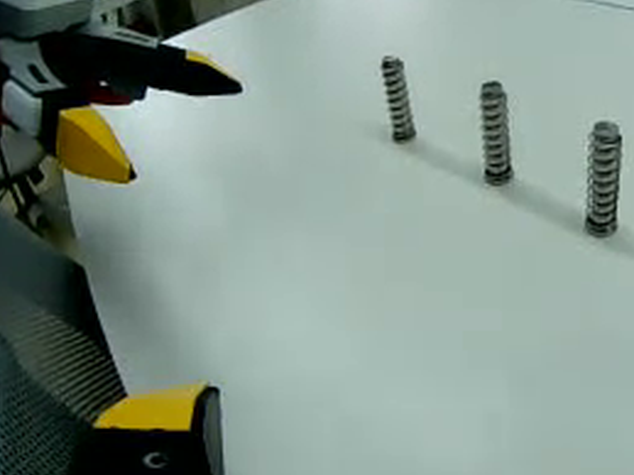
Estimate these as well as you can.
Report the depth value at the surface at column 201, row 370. around 23.8cm
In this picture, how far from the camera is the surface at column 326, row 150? around 36.2cm
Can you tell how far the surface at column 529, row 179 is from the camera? around 27.6cm
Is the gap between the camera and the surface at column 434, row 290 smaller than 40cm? yes
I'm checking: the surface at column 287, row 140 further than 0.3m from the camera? yes
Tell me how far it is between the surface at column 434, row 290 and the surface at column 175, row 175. around 24.1cm
